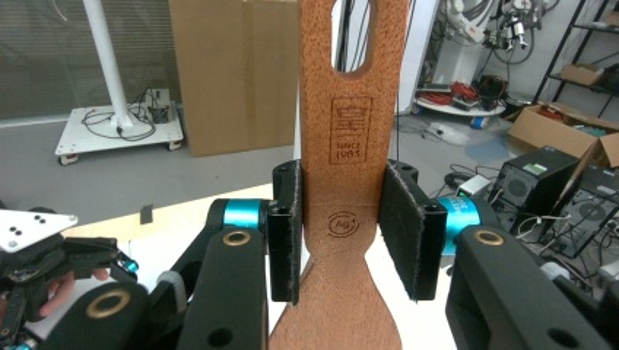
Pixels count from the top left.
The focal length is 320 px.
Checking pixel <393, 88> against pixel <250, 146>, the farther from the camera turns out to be pixel <250, 146>.
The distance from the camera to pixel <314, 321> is 0.4 ft.
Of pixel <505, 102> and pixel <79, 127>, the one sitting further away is pixel <505, 102>.
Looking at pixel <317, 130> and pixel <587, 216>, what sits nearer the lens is pixel <317, 130>.
